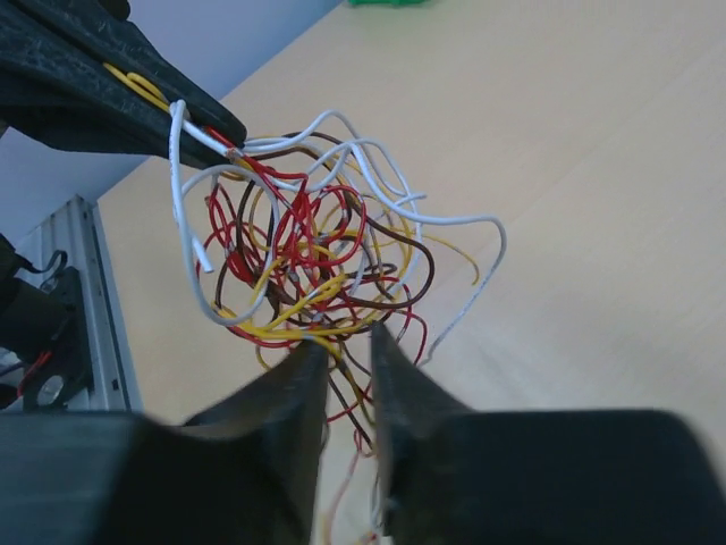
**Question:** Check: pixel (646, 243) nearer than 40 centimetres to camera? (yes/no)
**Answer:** yes

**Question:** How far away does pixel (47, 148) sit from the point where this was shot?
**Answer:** 61.3 centimetres or so.

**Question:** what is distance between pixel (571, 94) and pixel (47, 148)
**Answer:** Estimated: 65.8 centimetres.

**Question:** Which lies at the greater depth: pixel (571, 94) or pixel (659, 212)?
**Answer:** Pixel (571, 94), it's more distant.

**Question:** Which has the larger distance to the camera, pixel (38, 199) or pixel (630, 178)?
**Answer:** Pixel (38, 199) is the farther one.

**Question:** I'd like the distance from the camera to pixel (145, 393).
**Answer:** Looks like 35.1 centimetres.

